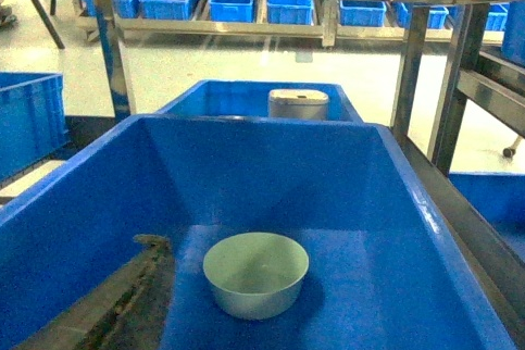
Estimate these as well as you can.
In terms of the image's left and right, which way does the green bowl at [254, 272] go to reach the big blue crate at [414, 246]?
right
width of the green bowl at [254, 272] more than 0.25 metres? True or false?
false
